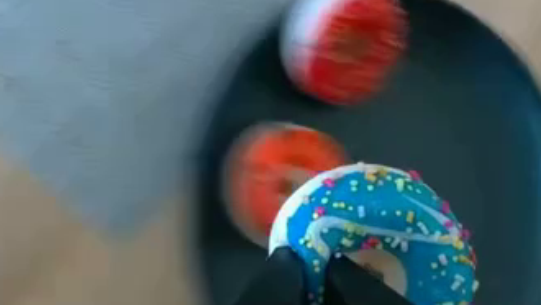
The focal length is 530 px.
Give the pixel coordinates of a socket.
Can't see any socket
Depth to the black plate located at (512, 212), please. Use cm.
29.8 centimeters
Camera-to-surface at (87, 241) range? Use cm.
21.7 centimeters
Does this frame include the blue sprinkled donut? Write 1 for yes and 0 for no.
1
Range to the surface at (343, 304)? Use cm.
8.2 centimeters
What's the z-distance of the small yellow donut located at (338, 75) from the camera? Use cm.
Can't see any small yellow donut
